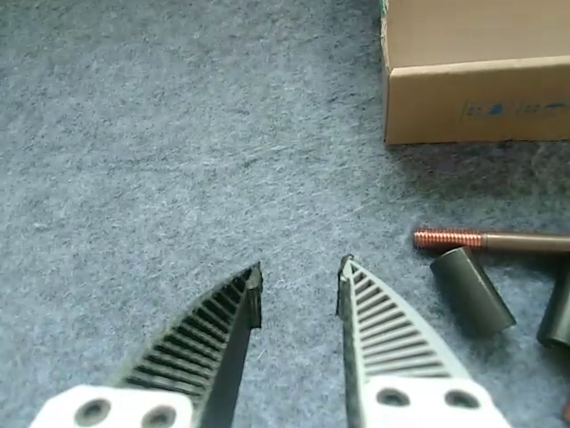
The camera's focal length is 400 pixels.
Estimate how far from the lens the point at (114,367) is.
Its depth is about 18.7 centimeters.
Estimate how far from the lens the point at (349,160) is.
Its depth is about 20.7 centimeters.
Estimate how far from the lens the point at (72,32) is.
Its depth is about 29.7 centimeters.
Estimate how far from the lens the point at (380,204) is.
Its depth is about 19.4 centimeters.
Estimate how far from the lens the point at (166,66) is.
Its depth is about 26.2 centimeters.
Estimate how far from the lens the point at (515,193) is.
Its depth is about 18.3 centimeters.
